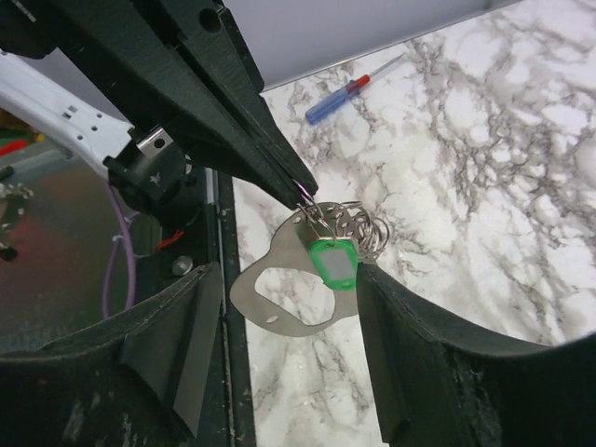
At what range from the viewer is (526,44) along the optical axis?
1.784 ft

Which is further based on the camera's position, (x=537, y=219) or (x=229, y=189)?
(x=229, y=189)

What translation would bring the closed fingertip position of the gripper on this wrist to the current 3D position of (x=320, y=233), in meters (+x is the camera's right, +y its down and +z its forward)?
(0.015, -0.016, 0.019)

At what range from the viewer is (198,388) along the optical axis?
0.398 ft

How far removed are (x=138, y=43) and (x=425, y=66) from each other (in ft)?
1.785

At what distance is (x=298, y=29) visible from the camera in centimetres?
63.6

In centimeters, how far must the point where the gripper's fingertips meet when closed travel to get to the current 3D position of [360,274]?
3.0

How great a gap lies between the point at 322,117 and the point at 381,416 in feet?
1.707

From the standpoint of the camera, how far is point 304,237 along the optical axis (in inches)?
6.76

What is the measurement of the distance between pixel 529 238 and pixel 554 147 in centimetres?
13.5

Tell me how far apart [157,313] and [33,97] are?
16.52 inches

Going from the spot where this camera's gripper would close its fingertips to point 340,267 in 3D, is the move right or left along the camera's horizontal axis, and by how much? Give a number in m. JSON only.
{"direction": "right", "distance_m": 0.025}

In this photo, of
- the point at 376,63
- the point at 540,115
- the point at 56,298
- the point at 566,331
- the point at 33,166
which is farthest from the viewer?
the point at 33,166

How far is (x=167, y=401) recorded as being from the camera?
9.4 centimetres

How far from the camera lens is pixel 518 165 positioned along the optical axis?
442mm

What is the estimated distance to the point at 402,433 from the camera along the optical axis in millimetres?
88

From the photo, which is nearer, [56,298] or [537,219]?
[537,219]

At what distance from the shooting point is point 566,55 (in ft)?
1.677

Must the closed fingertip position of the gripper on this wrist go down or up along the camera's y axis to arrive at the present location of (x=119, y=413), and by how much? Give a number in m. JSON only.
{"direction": "down", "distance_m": 0.017}

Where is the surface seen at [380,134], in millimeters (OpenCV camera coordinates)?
(115, -133, 529)

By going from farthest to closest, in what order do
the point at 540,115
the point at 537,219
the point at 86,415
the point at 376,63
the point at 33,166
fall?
the point at 33,166 > the point at 376,63 > the point at 540,115 > the point at 537,219 > the point at 86,415

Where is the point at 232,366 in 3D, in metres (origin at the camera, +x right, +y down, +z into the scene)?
(-0.078, 0.159, 0.412)

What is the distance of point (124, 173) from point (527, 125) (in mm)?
502

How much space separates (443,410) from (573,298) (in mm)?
379

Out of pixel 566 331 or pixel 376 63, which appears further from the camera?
pixel 376 63

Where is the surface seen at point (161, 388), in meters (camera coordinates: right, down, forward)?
(-0.035, 0.041, 0.091)

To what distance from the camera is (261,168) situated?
0.155m
